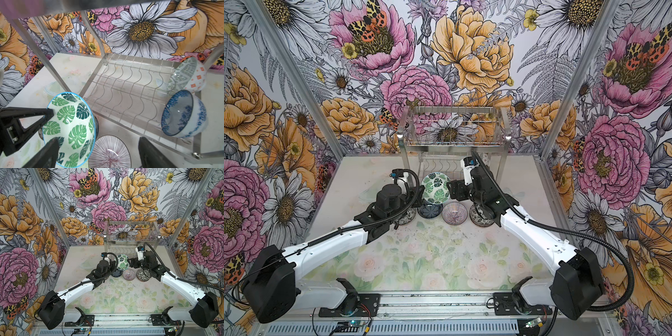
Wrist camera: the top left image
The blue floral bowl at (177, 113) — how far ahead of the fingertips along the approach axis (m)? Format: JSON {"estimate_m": 0.155}
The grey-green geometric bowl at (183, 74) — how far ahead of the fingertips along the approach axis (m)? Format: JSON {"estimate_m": 0.244}
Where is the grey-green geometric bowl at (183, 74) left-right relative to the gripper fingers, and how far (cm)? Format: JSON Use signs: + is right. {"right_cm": 29.5}
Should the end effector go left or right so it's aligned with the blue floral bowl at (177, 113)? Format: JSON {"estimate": "right"}
